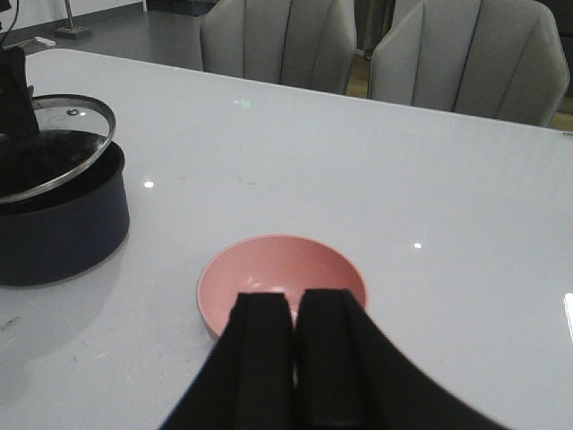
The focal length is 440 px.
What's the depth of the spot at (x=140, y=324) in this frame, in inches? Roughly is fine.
15 inches
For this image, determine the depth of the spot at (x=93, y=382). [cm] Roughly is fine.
34 centimetres
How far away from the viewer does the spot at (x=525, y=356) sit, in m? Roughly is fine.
0.38 metres
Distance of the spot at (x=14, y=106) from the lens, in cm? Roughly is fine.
37 centimetres
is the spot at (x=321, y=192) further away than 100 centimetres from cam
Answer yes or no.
no
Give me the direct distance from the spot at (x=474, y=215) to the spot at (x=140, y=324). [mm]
410 millimetres
